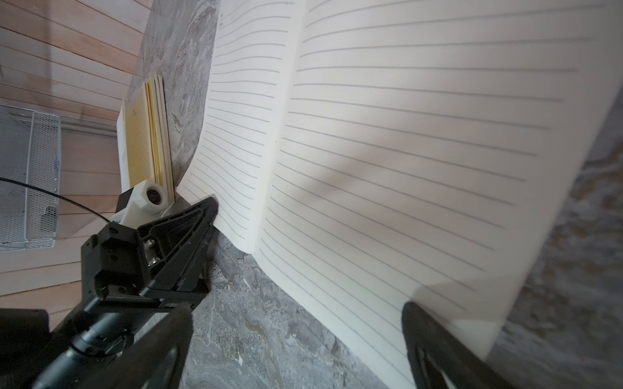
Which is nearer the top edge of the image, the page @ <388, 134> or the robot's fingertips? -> the page @ <388, 134>
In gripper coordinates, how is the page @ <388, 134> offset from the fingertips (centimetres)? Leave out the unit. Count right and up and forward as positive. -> 4, 6, 4
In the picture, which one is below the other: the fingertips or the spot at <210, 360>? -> the spot at <210, 360>
